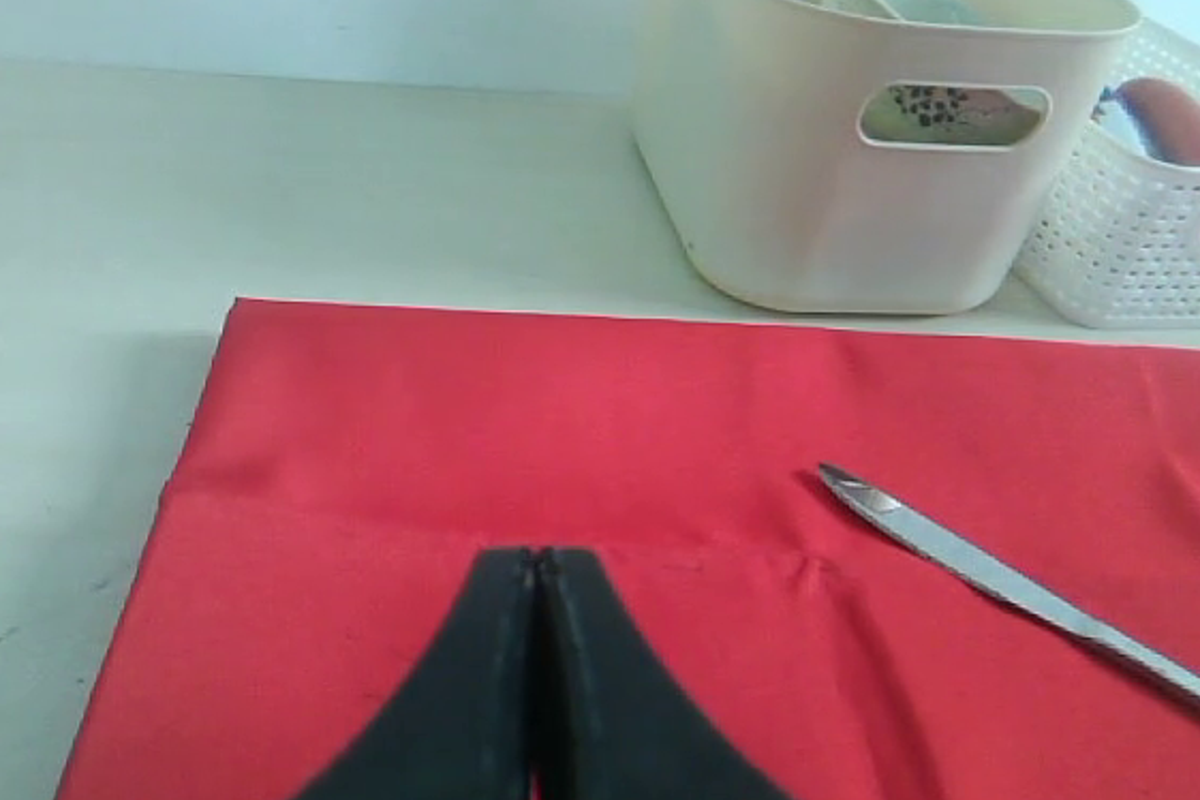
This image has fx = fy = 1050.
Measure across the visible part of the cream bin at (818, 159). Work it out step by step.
Physical size ≈ 23.1 cm
Opposite edges: (634, 72), (1082, 130)
Apparent size = √((1082 - 634)² + (130 - 72)²) = 452 px
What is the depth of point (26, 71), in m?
0.628
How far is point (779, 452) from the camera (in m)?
0.391
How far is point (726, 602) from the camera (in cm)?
33.1
